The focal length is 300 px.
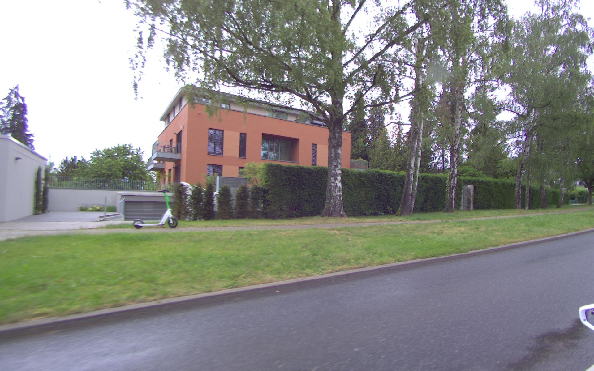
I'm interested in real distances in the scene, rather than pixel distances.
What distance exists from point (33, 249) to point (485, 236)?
10809 mm

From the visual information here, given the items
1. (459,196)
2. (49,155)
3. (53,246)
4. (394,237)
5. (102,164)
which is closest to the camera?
(53,246)

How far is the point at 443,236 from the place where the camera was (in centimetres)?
807

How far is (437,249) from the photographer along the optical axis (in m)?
6.95

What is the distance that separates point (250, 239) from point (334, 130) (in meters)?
8.19

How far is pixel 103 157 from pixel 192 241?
50833mm

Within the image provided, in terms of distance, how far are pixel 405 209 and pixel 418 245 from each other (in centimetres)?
1005

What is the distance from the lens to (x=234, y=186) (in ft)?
56.9

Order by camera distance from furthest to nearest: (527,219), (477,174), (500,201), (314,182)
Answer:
(500,201), (477,174), (314,182), (527,219)

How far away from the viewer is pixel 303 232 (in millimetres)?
8299

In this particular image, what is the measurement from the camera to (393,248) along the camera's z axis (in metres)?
6.88

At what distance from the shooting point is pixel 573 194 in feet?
214

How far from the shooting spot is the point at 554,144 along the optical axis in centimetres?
3532

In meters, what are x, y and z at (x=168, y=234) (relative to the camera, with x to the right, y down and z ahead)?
(-3.29, 1.12, 7.67)

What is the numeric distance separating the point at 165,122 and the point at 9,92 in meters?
25.5

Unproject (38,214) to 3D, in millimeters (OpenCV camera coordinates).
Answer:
(-13014, 1261, 15203)

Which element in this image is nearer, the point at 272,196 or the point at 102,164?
the point at 272,196

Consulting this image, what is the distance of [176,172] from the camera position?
29186 mm

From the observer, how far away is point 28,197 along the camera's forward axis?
1494 cm

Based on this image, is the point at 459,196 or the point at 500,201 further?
the point at 500,201

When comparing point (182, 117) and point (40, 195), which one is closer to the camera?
point (40, 195)

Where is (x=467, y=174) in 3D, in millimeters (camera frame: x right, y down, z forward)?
(14407, -1083, 26105)

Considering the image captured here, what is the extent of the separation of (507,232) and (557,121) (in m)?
18.8
